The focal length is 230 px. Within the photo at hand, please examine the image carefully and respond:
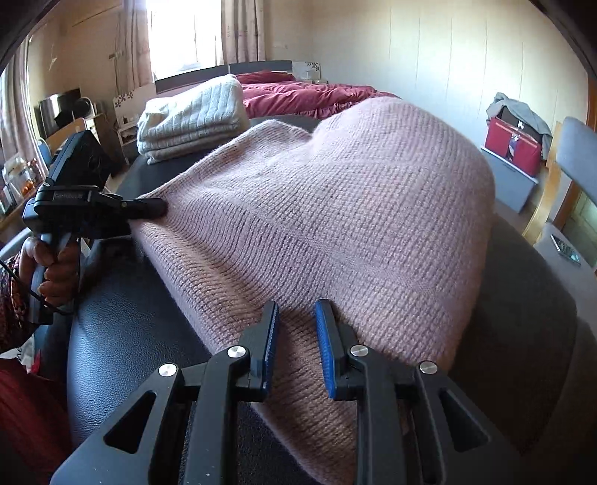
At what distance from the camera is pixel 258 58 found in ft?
7.907

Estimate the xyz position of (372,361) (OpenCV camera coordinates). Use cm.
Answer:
(2.7, 3.9, 7.0)

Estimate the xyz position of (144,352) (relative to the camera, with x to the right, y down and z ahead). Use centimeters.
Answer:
(-9.3, 6.4, 10.9)

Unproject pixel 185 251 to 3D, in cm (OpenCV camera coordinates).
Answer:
(-7.5, 0.1, 14.5)

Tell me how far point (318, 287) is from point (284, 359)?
0.142 feet

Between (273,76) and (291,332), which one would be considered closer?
(291,332)

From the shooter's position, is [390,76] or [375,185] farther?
[390,76]

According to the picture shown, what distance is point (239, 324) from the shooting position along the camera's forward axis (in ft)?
0.359

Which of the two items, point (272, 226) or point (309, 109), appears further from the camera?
point (309, 109)

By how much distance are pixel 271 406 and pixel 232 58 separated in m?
3.586

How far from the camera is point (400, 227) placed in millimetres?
106

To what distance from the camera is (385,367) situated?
0.216ft

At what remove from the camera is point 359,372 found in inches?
2.77

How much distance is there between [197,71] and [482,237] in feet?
10.779

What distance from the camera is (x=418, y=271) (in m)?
0.097

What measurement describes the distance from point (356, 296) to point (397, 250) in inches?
1.21

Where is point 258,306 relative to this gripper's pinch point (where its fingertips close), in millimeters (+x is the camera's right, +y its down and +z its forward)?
(-22, -5, -5)

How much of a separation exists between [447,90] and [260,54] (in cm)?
253.1

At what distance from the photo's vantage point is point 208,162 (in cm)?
20.1

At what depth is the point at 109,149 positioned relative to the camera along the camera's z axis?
1837 millimetres

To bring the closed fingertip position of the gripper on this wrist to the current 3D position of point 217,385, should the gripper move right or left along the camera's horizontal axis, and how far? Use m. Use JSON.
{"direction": "left", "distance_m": 0.024}

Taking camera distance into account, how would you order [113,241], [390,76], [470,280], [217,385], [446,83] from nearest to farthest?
[217,385] < [470,280] < [113,241] < [446,83] < [390,76]

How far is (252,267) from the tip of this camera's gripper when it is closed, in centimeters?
3.9

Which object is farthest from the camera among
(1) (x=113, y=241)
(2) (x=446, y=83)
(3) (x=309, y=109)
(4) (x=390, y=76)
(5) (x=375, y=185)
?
(4) (x=390, y=76)

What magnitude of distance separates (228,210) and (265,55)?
367.9 cm

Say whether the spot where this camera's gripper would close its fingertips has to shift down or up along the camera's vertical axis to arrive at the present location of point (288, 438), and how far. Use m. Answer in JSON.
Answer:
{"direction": "down", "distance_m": 0.049}

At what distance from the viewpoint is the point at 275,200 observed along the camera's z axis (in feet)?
0.479
